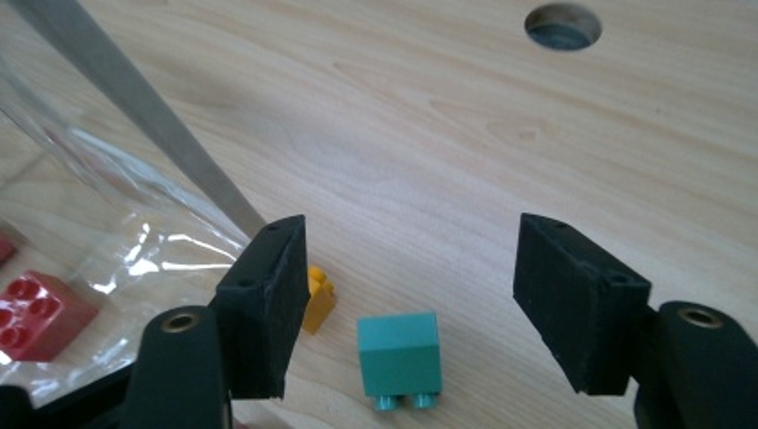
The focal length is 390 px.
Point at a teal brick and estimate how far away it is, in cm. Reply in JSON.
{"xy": [399, 354], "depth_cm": 14.9}
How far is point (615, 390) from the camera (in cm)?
7.5
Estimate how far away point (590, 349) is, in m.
0.07
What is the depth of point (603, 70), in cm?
24.1
